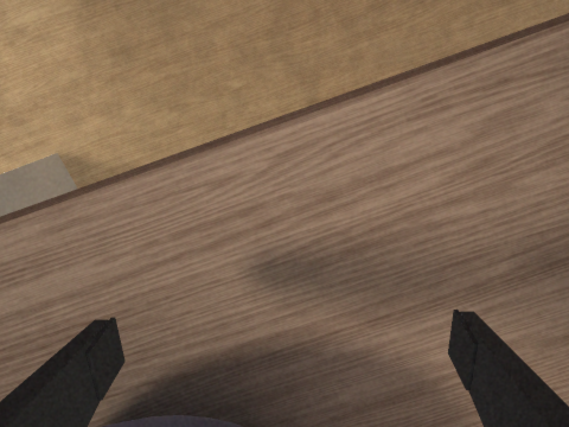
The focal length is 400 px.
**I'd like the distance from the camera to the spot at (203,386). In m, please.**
0.189 meters

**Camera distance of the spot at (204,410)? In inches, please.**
7.6 inches

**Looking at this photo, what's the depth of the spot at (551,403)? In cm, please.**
7.7 centimeters

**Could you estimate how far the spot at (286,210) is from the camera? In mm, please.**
160 millimeters

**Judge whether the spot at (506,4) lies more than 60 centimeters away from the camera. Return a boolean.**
True

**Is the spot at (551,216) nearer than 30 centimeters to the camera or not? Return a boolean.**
True

